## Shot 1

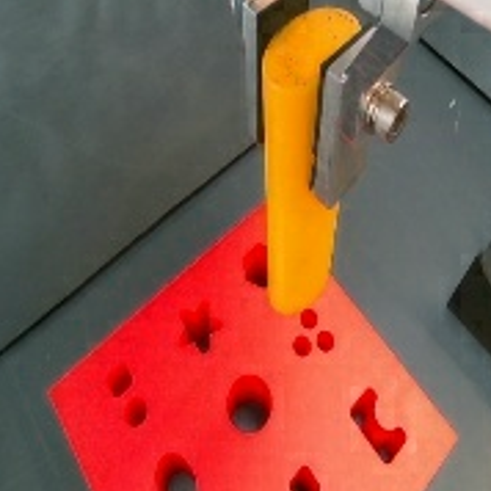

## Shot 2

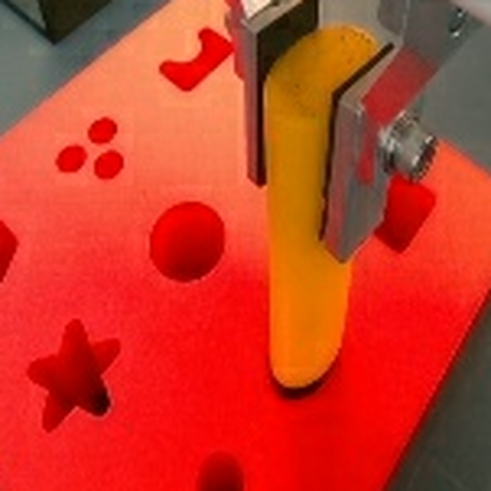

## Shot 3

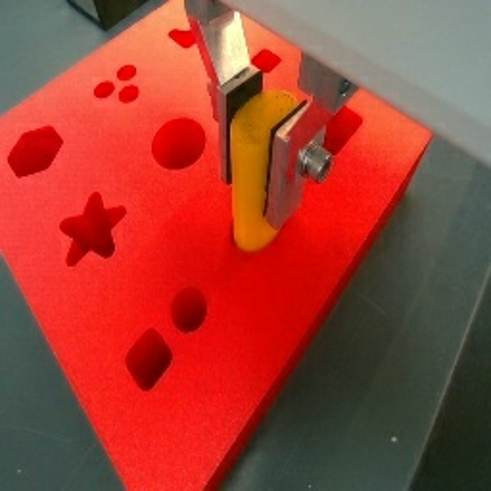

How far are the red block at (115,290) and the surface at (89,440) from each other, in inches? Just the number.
2.8

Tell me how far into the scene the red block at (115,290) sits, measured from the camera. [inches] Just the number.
6.0

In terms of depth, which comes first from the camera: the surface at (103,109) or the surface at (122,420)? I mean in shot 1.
surface at (122,420)

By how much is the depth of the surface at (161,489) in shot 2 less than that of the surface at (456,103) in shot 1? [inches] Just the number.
14.4

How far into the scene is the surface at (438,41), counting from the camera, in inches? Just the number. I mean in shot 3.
2.2

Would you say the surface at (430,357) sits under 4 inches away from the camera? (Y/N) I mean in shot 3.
N

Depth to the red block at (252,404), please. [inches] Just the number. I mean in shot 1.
14.8

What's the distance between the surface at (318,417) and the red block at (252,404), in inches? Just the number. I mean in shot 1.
2.6

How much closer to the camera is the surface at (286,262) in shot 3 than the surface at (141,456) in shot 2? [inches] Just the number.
1.3

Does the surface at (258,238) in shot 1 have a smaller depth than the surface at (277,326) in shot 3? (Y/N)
N

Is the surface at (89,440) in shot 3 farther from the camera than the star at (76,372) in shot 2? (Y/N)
N

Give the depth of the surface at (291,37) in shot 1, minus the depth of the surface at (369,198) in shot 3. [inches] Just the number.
-1.7

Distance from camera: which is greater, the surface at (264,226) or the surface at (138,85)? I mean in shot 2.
surface at (138,85)

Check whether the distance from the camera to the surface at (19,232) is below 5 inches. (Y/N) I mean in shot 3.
N

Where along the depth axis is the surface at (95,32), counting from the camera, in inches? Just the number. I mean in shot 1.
16.3

